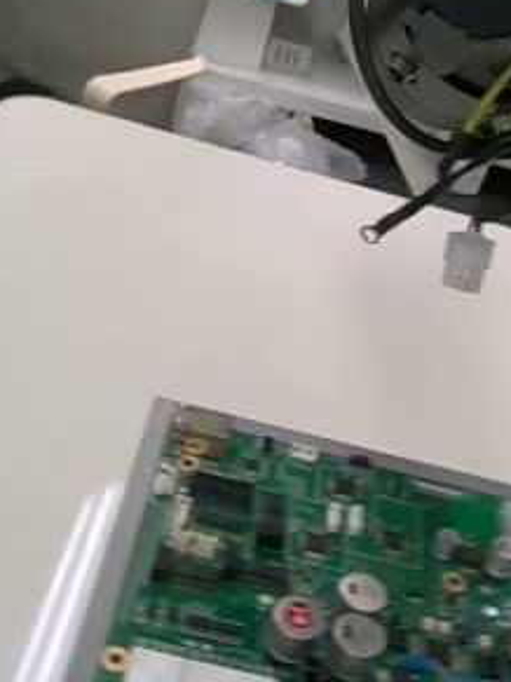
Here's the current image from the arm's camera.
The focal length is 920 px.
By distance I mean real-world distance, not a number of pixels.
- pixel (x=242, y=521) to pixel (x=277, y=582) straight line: 3.1cm
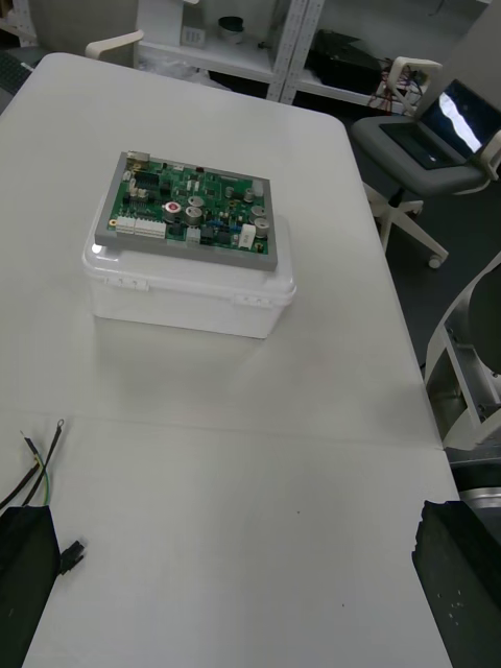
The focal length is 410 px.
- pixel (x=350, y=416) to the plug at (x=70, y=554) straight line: 34.8cm
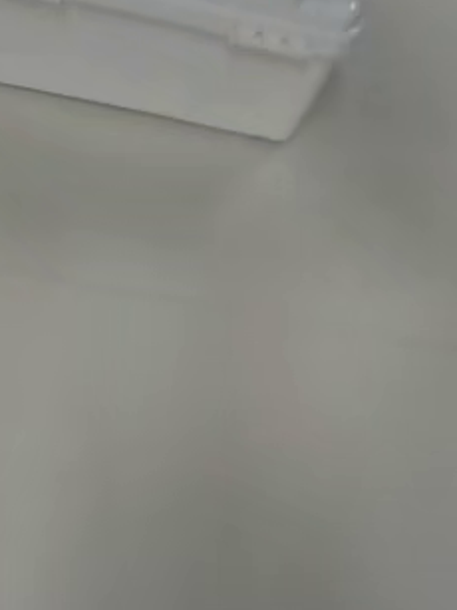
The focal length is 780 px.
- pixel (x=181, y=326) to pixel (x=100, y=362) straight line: 5.2cm
